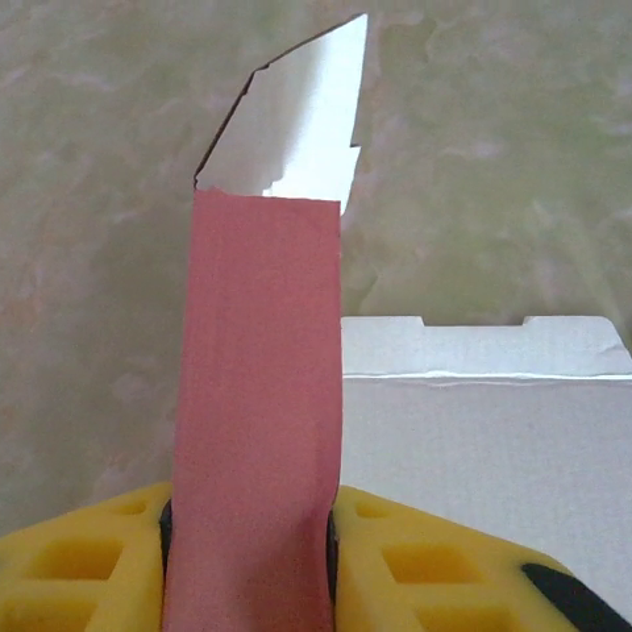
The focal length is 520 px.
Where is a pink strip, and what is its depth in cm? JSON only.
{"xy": [256, 468], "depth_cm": 7.7}
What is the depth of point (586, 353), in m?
0.20
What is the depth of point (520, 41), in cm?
26.6
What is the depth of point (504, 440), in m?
0.20
